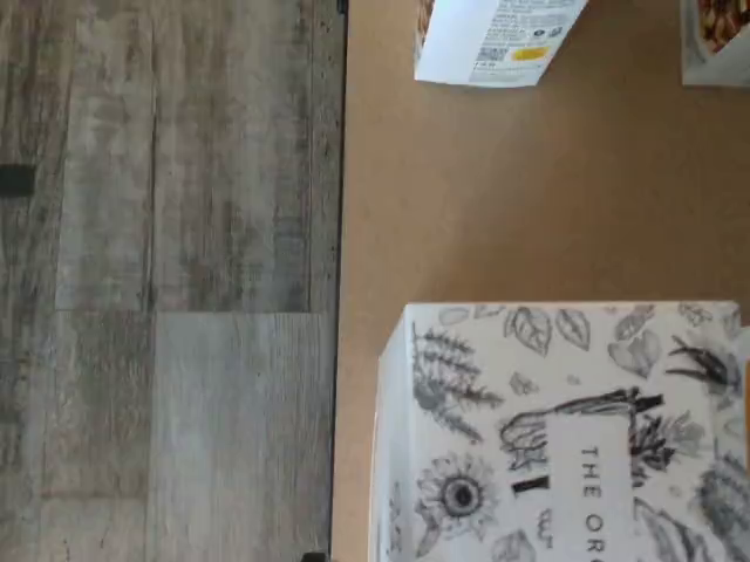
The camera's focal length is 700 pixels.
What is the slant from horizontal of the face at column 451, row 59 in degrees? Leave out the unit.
90
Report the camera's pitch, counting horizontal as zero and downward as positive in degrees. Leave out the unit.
81
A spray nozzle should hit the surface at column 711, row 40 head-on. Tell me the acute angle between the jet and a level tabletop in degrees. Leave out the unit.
2
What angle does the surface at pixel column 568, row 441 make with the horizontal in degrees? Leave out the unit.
6
